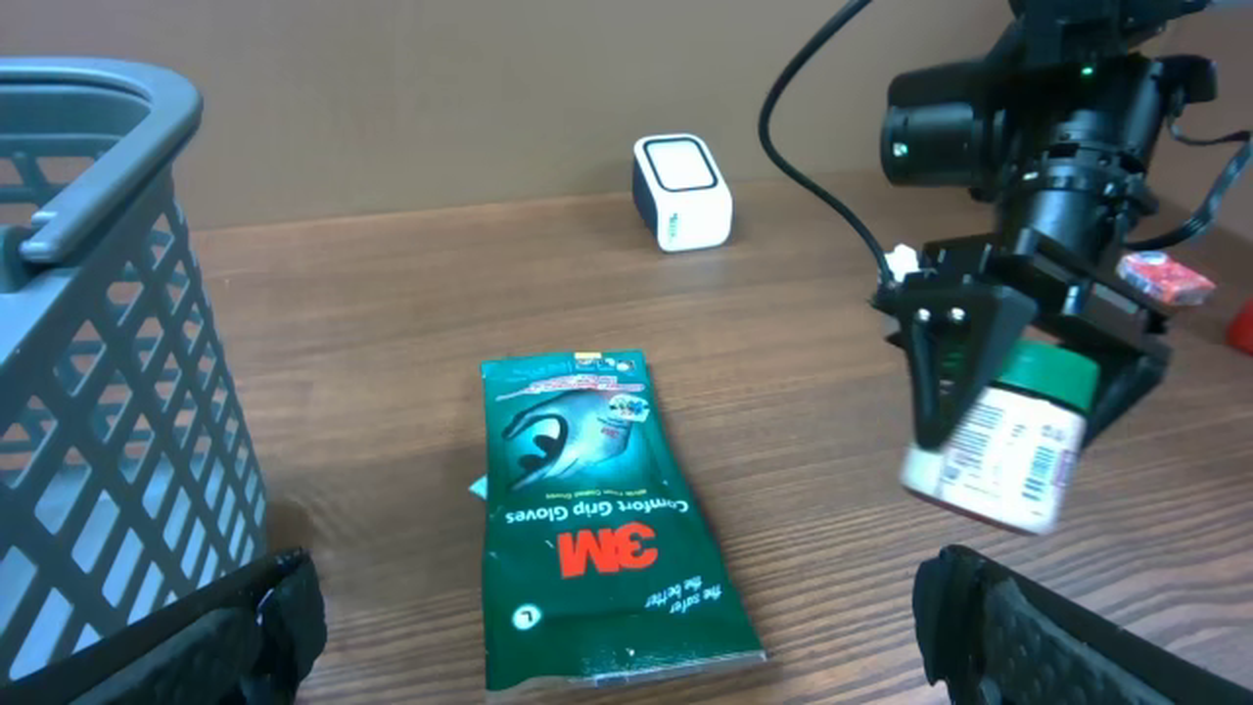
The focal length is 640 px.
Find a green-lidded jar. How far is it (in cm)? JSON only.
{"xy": [999, 470], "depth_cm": 27.8}
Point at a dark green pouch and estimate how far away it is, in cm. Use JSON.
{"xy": [611, 598], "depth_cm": 34.0}
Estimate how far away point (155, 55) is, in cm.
58.0
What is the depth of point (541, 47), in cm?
67.3
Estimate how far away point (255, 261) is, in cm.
65.0
